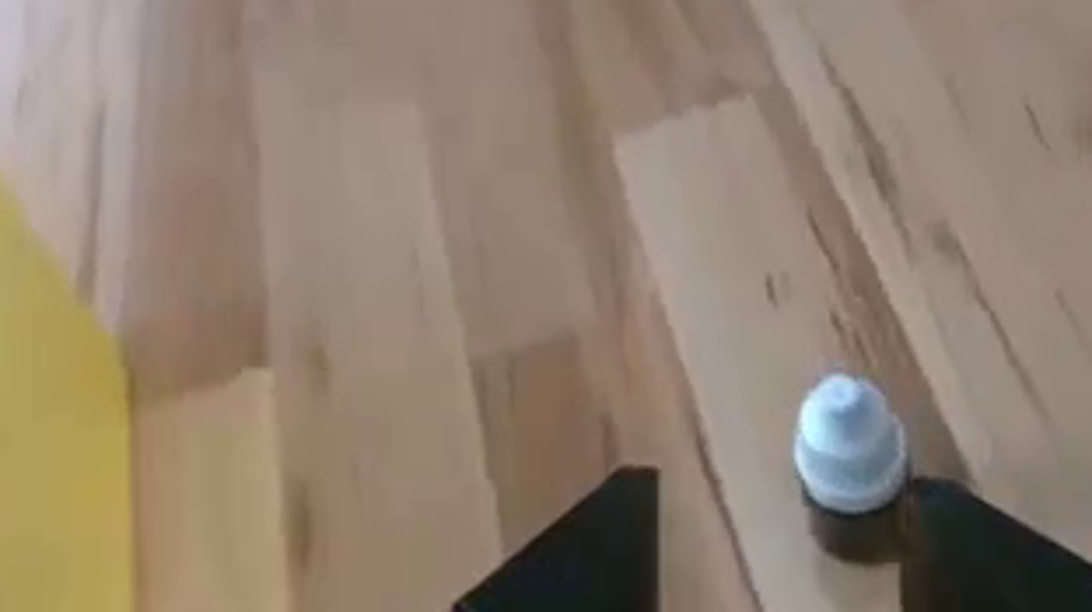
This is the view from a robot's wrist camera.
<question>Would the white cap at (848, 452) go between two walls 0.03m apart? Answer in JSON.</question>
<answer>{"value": true}</answer>
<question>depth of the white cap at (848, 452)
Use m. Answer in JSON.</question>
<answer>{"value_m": 0.172}</answer>
